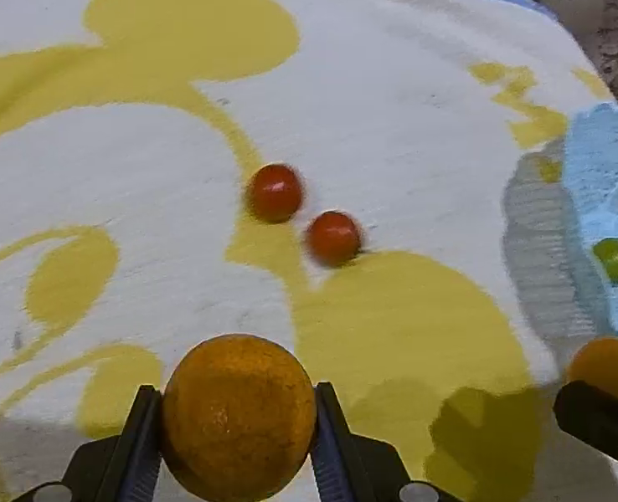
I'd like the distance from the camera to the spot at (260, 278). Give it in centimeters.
25.3
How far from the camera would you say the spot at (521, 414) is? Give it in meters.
0.249
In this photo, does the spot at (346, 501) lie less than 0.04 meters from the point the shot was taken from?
No.
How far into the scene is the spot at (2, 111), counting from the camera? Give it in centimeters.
25.5
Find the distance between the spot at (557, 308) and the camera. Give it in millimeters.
282
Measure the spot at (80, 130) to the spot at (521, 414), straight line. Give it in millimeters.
286
